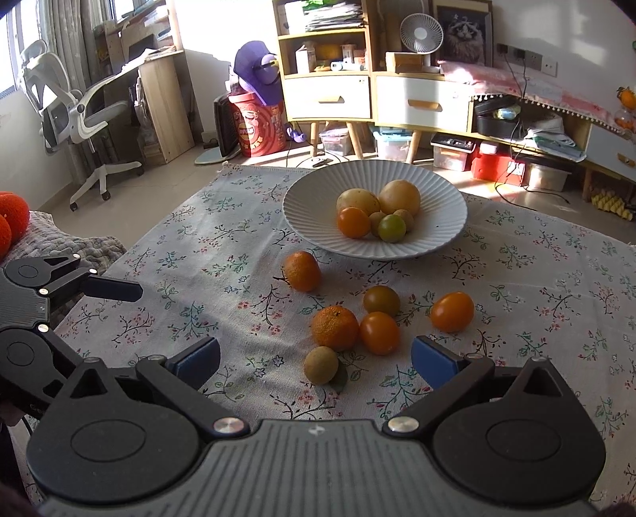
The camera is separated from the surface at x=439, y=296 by 25.3 cm.
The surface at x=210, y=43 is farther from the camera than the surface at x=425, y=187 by 92.3 cm.
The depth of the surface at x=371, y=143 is 126.6 cm.
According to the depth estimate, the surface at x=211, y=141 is 168.6 cm from the camera.
